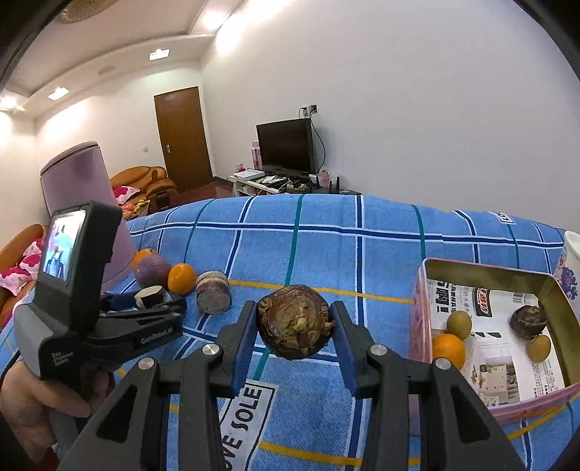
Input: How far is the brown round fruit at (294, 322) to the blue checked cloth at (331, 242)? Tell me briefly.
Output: approx 17.3 cm
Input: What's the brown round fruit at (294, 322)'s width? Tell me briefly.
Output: About 3.8 cm, judging by the image.
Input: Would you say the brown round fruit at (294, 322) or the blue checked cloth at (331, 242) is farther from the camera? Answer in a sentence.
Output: The blue checked cloth is farther.
